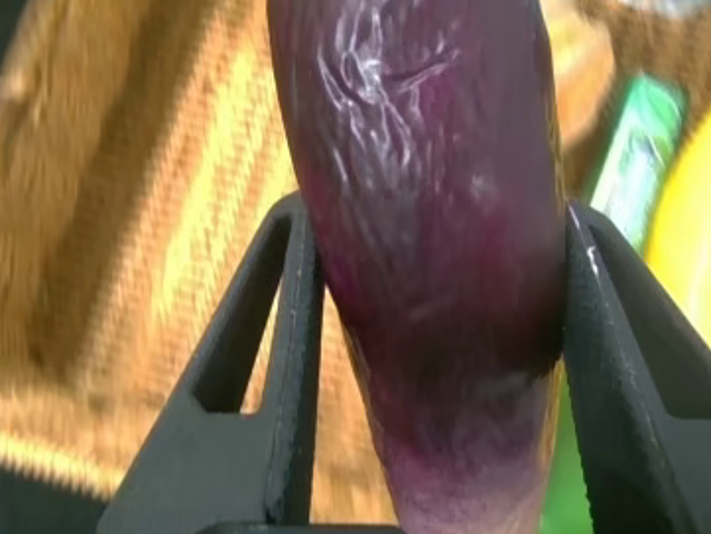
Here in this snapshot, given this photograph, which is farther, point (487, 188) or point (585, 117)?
point (585, 117)

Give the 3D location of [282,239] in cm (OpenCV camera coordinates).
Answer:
(-1.2, -0.5, 11.2)

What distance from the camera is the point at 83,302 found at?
259mm

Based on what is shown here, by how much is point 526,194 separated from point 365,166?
24 mm

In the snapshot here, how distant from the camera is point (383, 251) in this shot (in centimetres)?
9.3

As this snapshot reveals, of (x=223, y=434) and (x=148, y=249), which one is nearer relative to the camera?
(x=223, y=434)

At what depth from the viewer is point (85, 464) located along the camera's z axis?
7.58 inches

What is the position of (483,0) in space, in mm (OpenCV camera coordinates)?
(17, -35, 83)

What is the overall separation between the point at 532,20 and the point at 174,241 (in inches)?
7.86

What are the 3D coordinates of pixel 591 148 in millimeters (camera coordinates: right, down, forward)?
(96, -48, 253)

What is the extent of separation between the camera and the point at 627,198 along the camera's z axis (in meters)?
0.244

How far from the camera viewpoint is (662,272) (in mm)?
235

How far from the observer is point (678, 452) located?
7.2 cm

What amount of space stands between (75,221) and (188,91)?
6.9cm

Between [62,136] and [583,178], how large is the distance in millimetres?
199

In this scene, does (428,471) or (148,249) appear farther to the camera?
(148,249)

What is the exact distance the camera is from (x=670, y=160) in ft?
0.805

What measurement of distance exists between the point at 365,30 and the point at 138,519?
0.063 meters

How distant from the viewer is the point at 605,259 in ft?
0.332

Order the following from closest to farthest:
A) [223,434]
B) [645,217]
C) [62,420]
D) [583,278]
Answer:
1. [223,434]
2. [583,278]
3. [62,420]
4. [645,217]

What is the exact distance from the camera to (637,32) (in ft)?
0.891

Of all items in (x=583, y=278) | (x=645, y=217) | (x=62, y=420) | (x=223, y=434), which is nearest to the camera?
(x=223, y=434)

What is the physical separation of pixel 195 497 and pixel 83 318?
20.8cm
